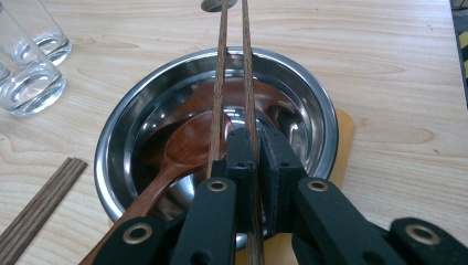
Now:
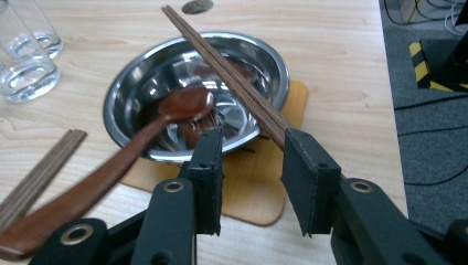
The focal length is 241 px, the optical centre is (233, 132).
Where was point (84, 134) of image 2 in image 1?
[84, 164]
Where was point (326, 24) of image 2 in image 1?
[377, 29]
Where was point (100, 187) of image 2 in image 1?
on the gripper
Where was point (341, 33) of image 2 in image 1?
[397, 42]
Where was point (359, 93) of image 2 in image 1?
[423, 131]
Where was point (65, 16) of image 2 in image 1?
[77, 11]
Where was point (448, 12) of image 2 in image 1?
out of view
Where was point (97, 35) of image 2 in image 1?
[108, 36]
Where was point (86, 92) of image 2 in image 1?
[91, 108]
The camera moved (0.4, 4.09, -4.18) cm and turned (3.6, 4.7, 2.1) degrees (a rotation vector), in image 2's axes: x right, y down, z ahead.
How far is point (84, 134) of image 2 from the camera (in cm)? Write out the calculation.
Match in image 1: (84, 164)
Lens distortion: small
Without the rotation = (84, 164) rotated by (-3.6, -4.7, -2.1) degrees = (55, 188)
Disparity in y = 188 - 134 = 54 px
Pixels from centre = 188 - 132 = 56 px
Depth = (focal length * move down - pixels from centre * move ahead) / disparity = (241 * 4.09 - 56 * (-4.18)) / 54 = (985.69 - (-234.08)) / 54 = 1219.77 / 54 = 22.6 cm
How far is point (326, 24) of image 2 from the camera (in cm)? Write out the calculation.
Match in image 1: (377, 29)
Lens distortion: small
Without the rotation = (377, 29) rotated by (-3.6, -4.7, -2.1) degrees = (345, 46)
Disparity in y = 46 - 24 = 22 px
Pixels from centre = 46 - 132 = -86 px
Depth = (focal length * move down - pixels from centre * move ahead) / disparity = (241 * 4.09 - (-86) * (-4.18)) / 22 = (985.69 - 359.48) / 22 = 626.21 / 22 = 28.5 cm
